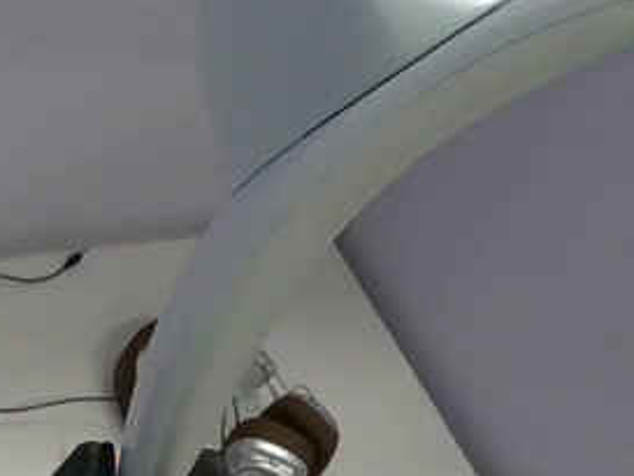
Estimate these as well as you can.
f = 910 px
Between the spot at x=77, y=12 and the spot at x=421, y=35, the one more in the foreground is the spot at x=421, y=35.
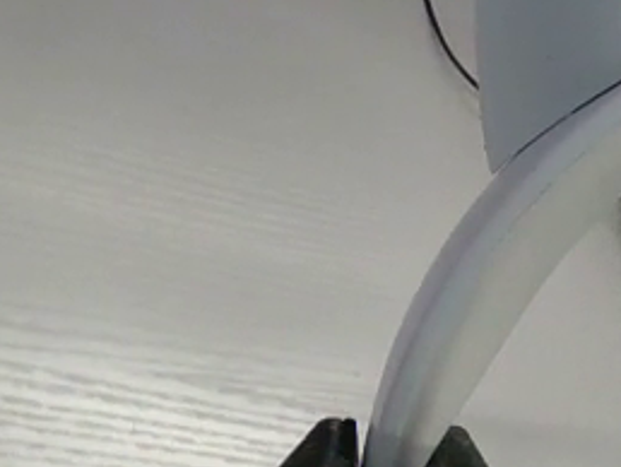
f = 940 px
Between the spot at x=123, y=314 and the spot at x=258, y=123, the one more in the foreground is the spot at x=123, y=314.
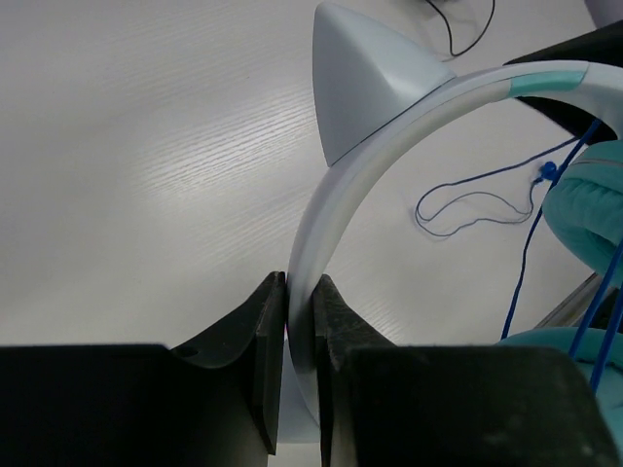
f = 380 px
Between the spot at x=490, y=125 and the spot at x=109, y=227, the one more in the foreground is the spot at x=109, y=227.
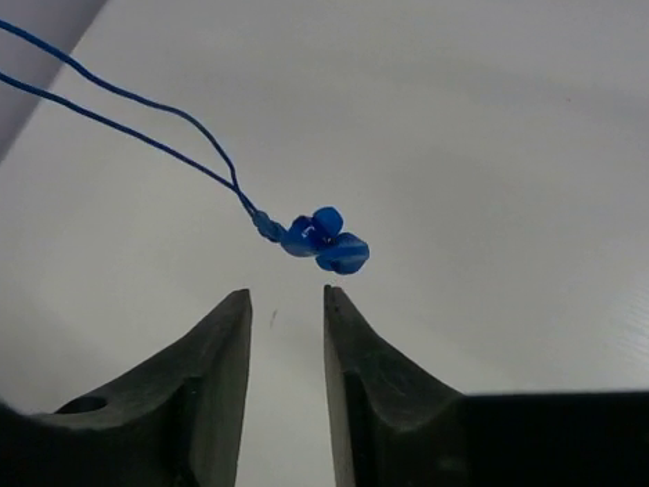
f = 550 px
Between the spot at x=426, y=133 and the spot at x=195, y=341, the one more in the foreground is the spot at x=195, y=341.
